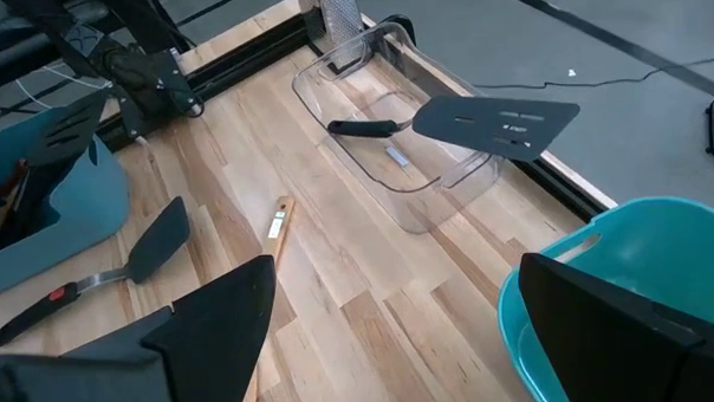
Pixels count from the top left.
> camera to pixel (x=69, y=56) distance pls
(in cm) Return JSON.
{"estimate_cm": 56.1}
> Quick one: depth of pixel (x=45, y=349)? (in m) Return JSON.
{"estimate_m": 0.482}
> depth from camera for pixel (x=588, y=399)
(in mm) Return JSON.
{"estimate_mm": 79}
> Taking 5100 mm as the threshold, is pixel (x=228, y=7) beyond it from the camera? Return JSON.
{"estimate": false}
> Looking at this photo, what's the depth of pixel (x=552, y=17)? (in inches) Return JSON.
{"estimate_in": 76.5}
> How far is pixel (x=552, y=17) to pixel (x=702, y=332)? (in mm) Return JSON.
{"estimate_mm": 2327}
